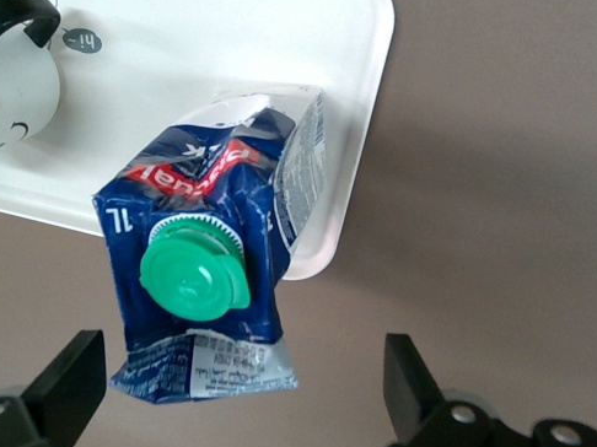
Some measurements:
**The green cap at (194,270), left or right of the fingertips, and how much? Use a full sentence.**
Measured left/right from the fingertips, the green cap at (194,270) sits 14 millimetres to the left.

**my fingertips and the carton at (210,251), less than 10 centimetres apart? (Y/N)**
Y

